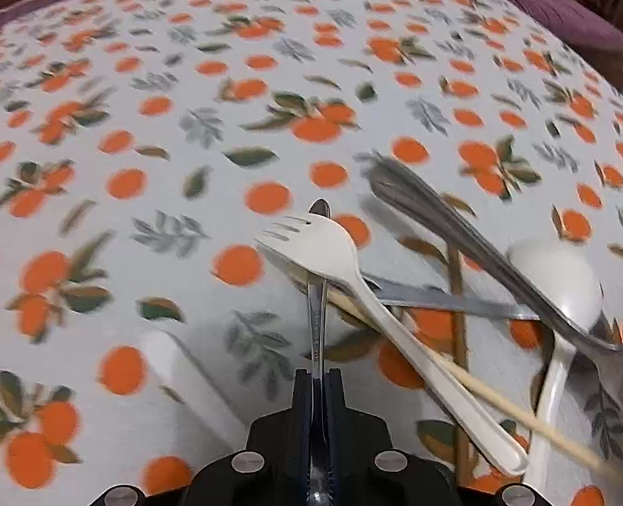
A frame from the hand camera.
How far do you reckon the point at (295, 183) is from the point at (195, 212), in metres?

0.052 m

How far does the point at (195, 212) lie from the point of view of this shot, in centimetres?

19.3 cm

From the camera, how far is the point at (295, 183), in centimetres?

20.6 cm

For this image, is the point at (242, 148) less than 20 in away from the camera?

yes

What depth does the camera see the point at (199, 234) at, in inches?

7.3 in

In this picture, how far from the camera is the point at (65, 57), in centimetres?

28.5 cm

